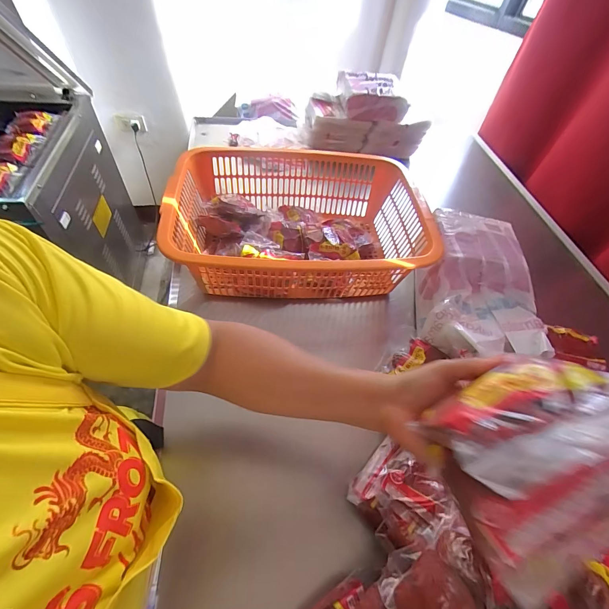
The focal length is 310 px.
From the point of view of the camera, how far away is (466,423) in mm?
222

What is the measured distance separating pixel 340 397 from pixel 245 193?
0.639m

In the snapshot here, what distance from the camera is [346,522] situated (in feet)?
2.191

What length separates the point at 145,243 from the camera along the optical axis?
165.5 centimetres

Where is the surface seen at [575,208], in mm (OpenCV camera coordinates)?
(857, -302, 990)

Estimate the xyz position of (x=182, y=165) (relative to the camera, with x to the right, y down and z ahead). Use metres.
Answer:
(-0.261, -0.297, 0.671)

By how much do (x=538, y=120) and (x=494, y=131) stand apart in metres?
0.146

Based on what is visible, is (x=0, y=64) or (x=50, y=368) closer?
(x=50, y=368)

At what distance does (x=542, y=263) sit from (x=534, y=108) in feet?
2.048

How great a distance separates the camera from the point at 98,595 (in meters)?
0.207

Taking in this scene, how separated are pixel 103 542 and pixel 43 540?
42 mm

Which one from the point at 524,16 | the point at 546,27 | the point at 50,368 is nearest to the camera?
the point at 50,368

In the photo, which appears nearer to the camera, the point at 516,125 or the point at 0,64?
the point at 0,64

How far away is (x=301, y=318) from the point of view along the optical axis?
0.720 meters

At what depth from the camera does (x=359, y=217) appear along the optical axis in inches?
34.03

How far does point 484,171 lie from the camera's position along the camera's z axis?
4.020 feet

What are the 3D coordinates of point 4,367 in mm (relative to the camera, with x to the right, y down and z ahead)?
(-167, 35, 174)

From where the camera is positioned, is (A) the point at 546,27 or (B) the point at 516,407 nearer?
(B) the point at 516,407

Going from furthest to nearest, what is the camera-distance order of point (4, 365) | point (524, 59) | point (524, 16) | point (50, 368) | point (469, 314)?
point (524, 16), point (524, 59), point (469, 314), point (50, 368), point (4, 365)

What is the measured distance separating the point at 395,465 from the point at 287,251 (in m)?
0.449

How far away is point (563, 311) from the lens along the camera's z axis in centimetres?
88.2

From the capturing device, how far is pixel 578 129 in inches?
35.48

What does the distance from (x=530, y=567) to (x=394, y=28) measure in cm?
220.3
